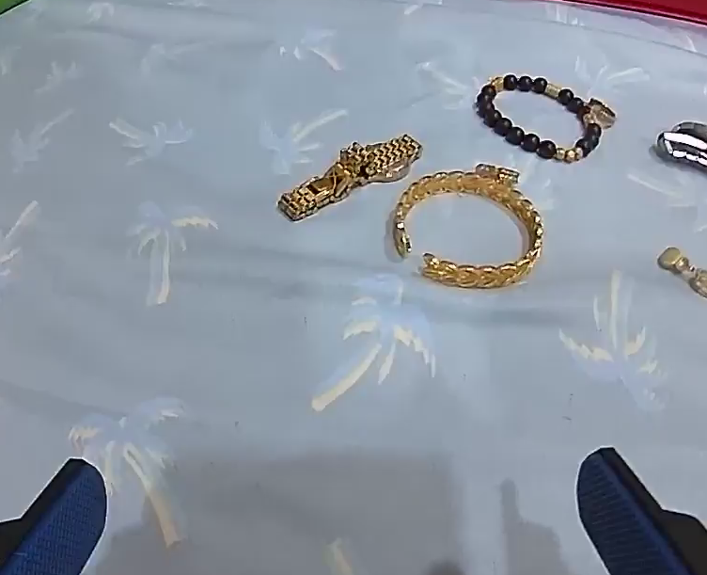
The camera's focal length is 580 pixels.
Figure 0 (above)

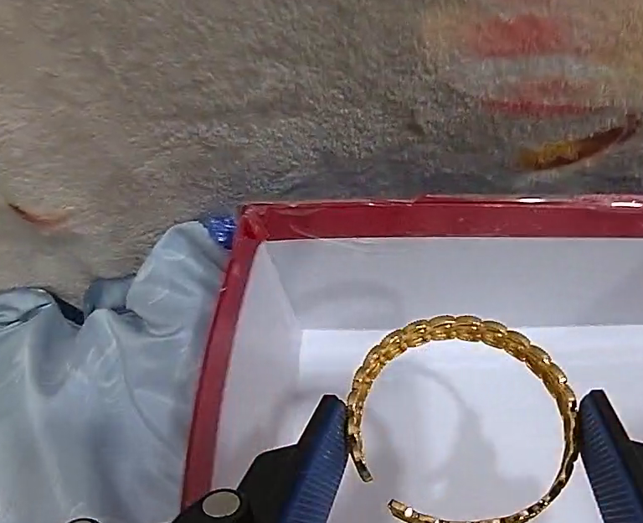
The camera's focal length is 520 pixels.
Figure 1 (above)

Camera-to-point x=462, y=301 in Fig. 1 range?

about 219 millimeters

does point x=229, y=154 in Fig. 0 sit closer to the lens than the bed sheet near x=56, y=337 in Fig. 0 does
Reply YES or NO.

NO

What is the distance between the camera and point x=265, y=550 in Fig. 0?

about 157 millimeters

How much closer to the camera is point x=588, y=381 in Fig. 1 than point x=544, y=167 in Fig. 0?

40 millimeters

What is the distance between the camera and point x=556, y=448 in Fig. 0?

about 171 millimeters

